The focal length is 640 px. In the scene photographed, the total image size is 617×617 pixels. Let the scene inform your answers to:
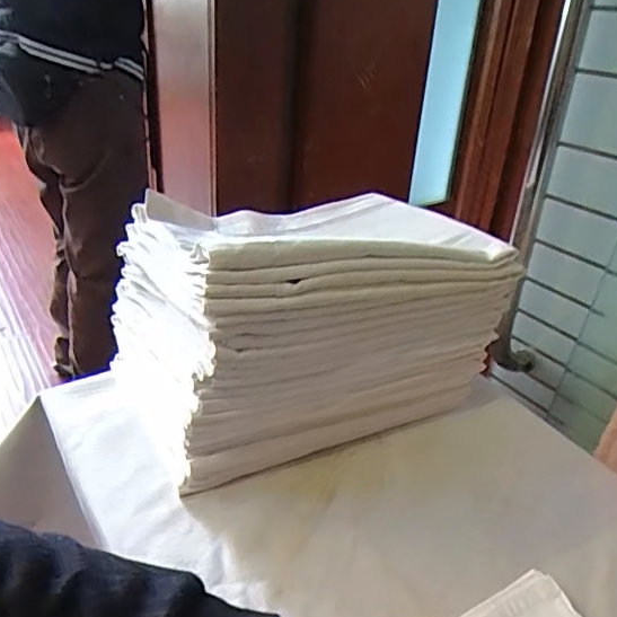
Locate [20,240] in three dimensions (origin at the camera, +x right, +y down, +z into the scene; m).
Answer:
(-0.996, -0.234, 2.192)

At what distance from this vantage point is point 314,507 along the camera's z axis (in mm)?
461

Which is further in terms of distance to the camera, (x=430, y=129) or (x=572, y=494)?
(x=430, y=129)

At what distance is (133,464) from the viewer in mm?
496

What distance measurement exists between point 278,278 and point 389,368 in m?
0.137

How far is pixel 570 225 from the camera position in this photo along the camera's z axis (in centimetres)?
68.1

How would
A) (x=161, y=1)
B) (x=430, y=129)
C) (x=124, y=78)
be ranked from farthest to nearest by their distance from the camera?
1. (x=430, y=129)
2. (x=161, y=1)
3. (x=124, y=78)

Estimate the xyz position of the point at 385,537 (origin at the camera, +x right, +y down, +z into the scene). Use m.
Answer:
(0.055, 0.165, 0.454)

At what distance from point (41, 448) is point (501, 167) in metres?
0.611

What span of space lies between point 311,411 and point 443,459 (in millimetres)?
125

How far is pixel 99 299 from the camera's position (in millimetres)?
1414

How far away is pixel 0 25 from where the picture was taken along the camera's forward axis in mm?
1128

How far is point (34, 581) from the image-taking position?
0.952 ft

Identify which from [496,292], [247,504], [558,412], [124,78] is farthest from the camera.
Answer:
[124,78]

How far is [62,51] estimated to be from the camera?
1.084m

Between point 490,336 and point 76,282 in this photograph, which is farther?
point 76,282

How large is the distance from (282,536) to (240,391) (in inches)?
4.10

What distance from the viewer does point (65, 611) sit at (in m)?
0.282

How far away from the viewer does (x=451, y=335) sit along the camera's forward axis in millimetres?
526

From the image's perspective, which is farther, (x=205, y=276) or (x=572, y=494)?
(x=572, y=494)

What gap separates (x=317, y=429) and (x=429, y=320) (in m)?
0.123

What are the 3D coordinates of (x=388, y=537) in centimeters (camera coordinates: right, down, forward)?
(5.8, 16.5, 45.5)

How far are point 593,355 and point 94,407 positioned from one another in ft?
1.613
